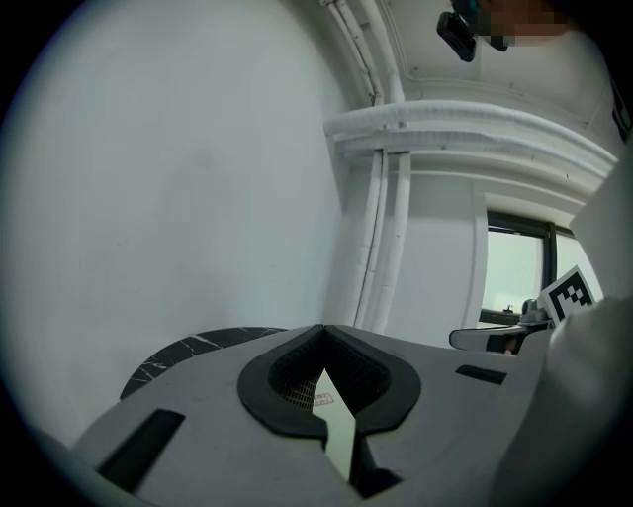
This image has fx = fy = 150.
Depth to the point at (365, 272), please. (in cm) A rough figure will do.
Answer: The camera is 87 cm from the point at (365, 272).
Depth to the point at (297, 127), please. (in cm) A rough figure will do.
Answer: The camera is 65 cm from the point at (297, 127).
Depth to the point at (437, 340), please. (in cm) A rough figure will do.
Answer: The camera is 75 cm from the point at (437, 340).
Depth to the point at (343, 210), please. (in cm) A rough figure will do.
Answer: The camera is 122 cm from the point at (343, 210).
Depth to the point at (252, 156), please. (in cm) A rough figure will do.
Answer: The camera is 50 cm from the point at (252, 156).
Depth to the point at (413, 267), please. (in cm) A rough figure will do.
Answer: The camera is 91 cm from the point at (413, 267).
